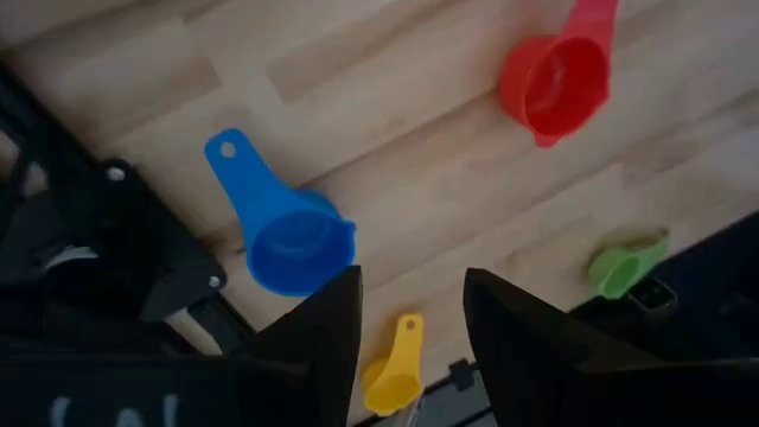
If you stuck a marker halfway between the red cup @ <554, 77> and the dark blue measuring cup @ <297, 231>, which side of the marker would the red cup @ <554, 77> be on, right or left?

right

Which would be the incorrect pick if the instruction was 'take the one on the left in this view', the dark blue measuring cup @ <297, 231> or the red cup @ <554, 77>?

the red cup

